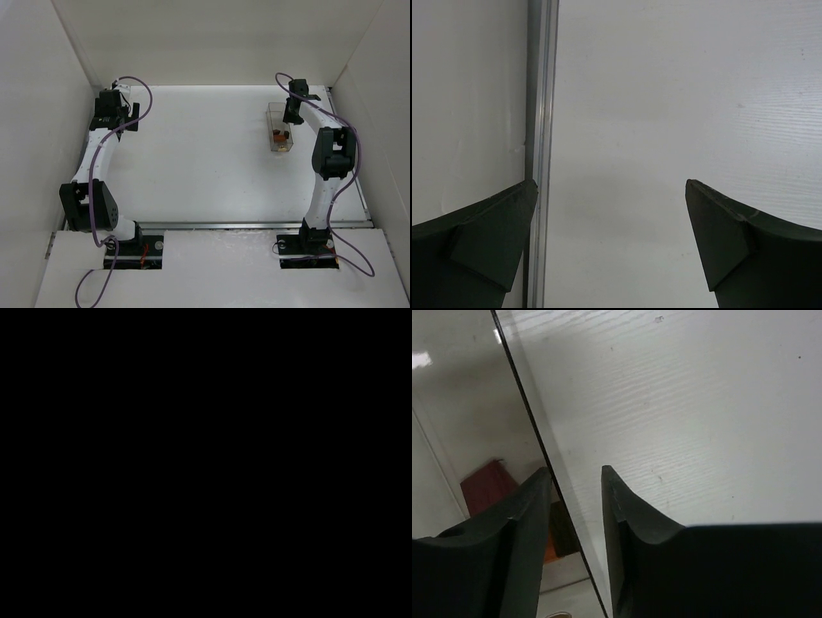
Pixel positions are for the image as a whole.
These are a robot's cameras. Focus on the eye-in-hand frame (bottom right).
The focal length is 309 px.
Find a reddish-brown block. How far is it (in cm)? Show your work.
Location: (487, 484)
Opposite edges: (465, 501), (507, 471)
Size in the image = √((507 - 465)² + (501 - 471)²) = 52 px
True size ≈ 3.3 cm
Depth = focal length × true size / size in the image = 309 × 3.3 / 52 = 19.6 cm
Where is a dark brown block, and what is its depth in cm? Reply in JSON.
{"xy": [564, 524], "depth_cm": 21.5}
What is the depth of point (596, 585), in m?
0.23
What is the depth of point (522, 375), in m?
0.18
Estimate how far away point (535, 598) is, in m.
0.10
